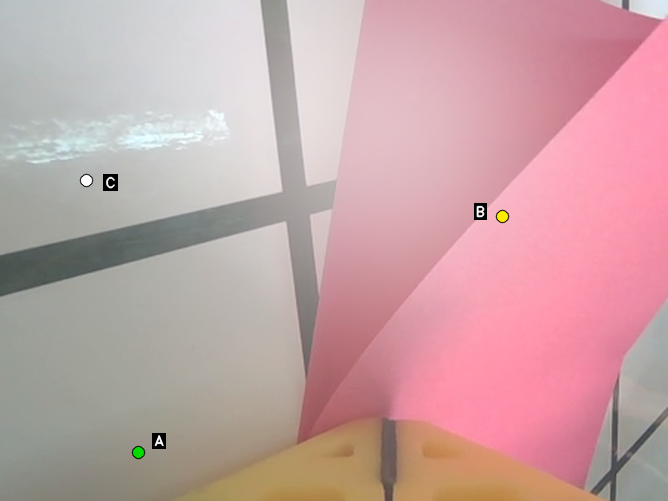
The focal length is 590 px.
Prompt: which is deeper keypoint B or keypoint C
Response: keypoint B

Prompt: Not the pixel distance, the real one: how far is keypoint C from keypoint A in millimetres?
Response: 32

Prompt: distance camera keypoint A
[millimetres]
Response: 71

